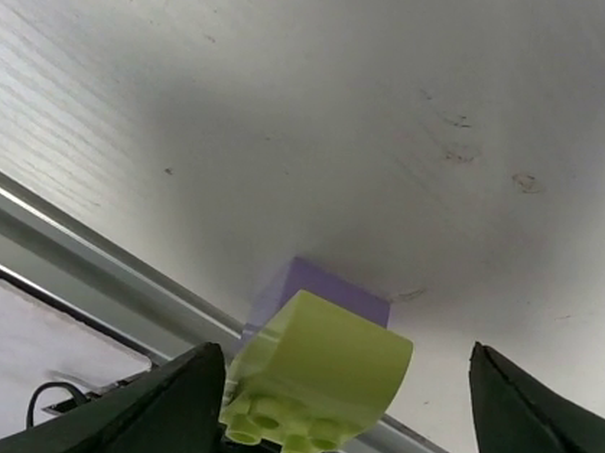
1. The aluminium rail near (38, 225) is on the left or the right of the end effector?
left
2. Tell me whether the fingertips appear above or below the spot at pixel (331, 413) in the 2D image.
above
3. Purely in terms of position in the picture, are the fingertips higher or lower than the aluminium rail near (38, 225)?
lower
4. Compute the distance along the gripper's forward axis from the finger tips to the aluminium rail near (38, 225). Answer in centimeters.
3.3 centimeters
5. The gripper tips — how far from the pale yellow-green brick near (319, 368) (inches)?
0.8 inches
